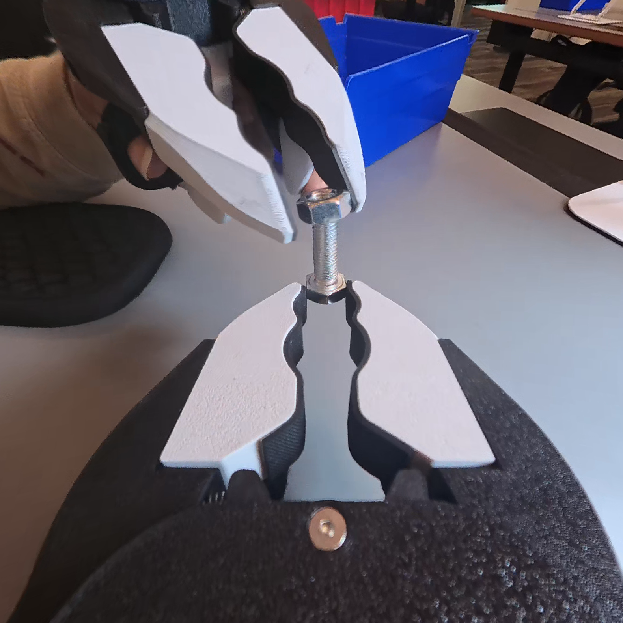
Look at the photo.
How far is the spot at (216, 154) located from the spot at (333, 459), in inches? Roughly 5.8 inches
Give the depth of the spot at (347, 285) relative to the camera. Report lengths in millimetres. Roughly 123 millimetres
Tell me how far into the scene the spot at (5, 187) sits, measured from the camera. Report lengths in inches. Roughly 10.3 inches
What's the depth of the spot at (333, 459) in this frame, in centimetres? Roughly 16.4 centimetres
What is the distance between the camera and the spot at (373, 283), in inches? Roughly 9.7 inches
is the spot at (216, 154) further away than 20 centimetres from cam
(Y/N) N
